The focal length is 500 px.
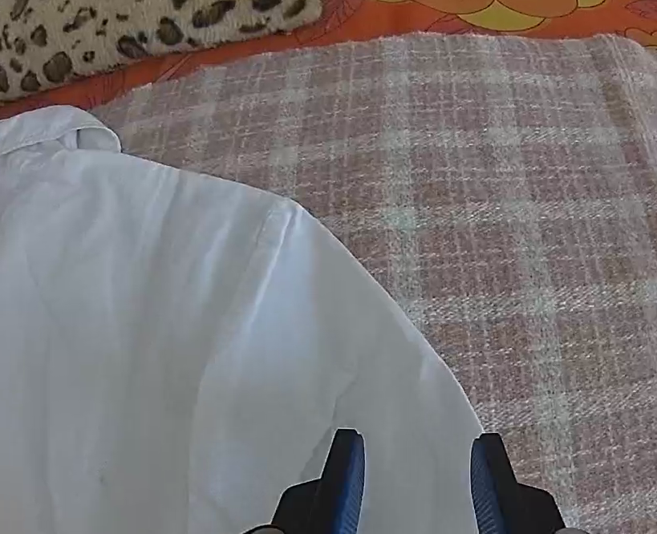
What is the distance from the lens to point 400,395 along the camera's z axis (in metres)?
0.150

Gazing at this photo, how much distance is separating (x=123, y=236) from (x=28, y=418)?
0.090 meters

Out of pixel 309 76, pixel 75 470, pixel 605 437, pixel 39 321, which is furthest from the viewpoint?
pixel 309 76

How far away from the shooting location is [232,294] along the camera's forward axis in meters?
0.175

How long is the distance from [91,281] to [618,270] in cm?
21.7

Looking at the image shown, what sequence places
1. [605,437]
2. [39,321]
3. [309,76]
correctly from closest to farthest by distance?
1. [605,437]
2. [39,321]
3. [309,76]

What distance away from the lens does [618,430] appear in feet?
0.458

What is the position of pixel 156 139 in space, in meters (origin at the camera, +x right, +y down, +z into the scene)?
(-0.089, -0.066, 0.237)

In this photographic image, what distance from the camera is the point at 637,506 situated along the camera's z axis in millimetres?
127

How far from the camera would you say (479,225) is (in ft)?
0.601

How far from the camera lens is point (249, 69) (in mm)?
250

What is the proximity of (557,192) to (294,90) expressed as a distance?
5.25 inches

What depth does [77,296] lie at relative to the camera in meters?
0.198

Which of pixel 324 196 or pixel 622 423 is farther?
pixel 324 196

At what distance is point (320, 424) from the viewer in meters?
0.149

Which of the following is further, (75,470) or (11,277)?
(11,277)

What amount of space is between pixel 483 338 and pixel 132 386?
130mm

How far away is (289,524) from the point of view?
3.11 inches

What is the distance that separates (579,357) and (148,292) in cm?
16.6

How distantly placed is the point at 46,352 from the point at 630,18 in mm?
371

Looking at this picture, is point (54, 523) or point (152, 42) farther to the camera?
point (152, 42)

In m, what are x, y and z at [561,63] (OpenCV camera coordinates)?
(0.113, -0.108, 0.218)

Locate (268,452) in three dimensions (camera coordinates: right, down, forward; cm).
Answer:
(-2.0, 5.6, 14.4)
